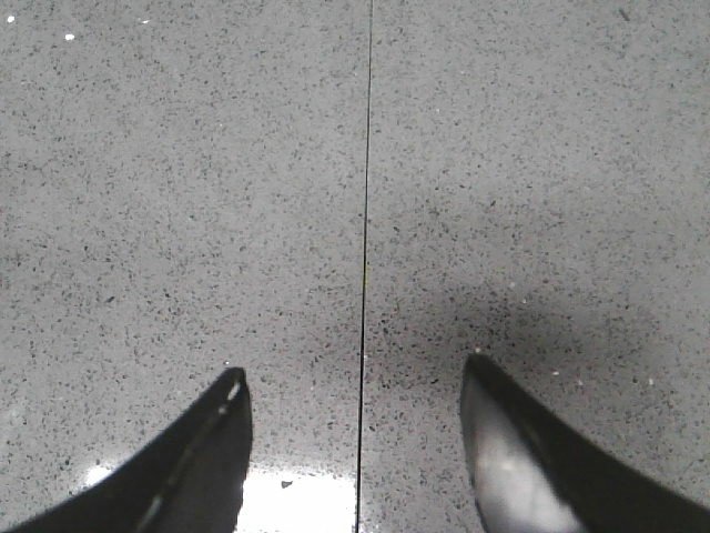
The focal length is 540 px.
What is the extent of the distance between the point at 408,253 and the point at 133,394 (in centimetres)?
18.2

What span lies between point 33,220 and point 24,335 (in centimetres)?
7.2

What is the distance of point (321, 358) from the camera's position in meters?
0.32

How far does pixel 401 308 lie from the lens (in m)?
0.33

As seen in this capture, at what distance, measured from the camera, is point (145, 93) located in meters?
0.37

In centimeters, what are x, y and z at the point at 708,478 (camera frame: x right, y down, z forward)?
(19.5, 12.3, 30.0)

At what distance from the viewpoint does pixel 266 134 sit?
0.36 m

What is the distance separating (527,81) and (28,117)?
0.33m

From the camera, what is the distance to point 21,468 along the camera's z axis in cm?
31.3

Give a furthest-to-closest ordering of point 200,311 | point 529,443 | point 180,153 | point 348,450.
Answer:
point 180,153, point 200,311, point 348,450, point 529,443

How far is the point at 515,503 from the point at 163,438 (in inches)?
2.18

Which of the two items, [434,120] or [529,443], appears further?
[434,120]

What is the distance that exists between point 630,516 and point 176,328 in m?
0.30

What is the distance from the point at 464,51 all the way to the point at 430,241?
0.13m

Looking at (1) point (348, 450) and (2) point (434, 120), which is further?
(2) point (434, 120)

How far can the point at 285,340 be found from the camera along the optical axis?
12.80 inches

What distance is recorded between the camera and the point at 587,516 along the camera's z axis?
0.06 m

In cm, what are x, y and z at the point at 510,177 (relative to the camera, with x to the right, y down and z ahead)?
(10.0, -4.8, 34.5)

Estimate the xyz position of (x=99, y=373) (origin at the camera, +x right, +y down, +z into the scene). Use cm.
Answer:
(-14.9, 7.1, 32.4)

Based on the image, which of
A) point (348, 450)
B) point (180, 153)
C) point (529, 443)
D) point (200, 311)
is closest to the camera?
point (529, 443)

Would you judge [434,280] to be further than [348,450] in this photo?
Yes

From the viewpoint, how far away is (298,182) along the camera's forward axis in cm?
34.8

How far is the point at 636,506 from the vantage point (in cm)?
6.3
